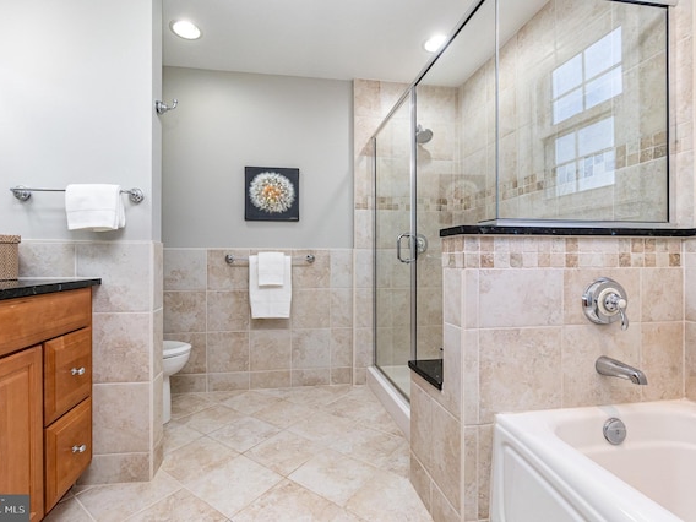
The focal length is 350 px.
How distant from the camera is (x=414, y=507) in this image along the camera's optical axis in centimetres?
137

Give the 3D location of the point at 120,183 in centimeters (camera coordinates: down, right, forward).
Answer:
(-33, -98, 149)

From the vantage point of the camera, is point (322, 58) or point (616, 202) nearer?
point (616, 202)

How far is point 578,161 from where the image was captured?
1.70 meters

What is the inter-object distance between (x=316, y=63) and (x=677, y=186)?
7.09 ft

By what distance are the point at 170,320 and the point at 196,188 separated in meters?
0.96

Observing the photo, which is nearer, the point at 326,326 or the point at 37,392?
the point at 37,392

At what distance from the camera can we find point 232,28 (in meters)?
2.11

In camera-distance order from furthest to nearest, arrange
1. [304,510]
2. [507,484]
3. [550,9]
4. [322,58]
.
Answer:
[322,58] > [550,9] > [304,510] > [507,484]

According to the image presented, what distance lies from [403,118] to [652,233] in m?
1.56

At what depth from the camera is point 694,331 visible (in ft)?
4.15

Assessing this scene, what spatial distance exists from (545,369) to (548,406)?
4.7 inches

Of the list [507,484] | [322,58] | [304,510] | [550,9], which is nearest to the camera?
[507,484]

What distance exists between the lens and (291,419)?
2113 mm

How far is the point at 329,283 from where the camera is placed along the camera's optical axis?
107 inches

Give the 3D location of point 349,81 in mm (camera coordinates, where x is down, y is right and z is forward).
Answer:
(-1397, 10, 2761)

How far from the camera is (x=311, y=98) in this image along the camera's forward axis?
270 cm

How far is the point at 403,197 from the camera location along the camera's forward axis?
235cm

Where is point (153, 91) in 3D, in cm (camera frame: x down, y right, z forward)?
(-74, -85, 152)

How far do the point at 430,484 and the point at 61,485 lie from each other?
132 cm

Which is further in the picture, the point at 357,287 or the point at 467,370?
the point at 357,287

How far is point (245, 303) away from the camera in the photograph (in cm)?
259

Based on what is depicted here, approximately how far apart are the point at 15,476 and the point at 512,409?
151cm
